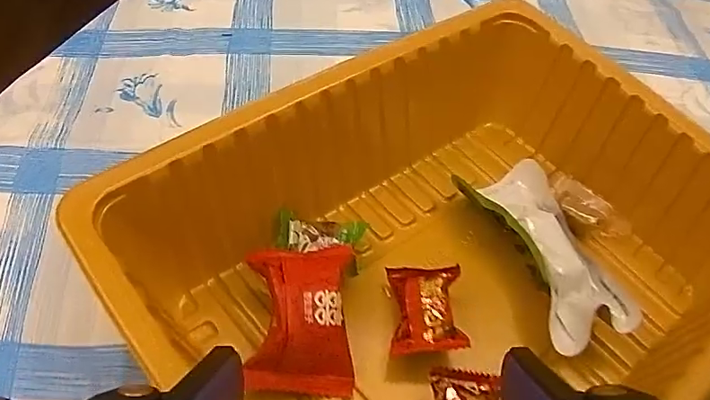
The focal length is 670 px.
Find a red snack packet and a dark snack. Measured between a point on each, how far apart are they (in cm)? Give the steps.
Red snack packet: at (302, 356), depth ~ 26.0 cm
Dark snack: at (467, 396), depth ~ 25.6 cm
Gap in the image plane ~ 6.7 cm
Depth gap = 26.0 - 25.6 = 0.4 cm
Distance = sqrt(gap in the image plane**2 + depth gap**2) = sqrt(6.7**2 + 0.4**2) = 6.7 cm
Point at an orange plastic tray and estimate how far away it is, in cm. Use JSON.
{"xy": [491, 88], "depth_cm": 37.4}
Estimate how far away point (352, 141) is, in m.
0.32
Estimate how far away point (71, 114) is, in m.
0.36
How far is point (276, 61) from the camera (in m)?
0.41
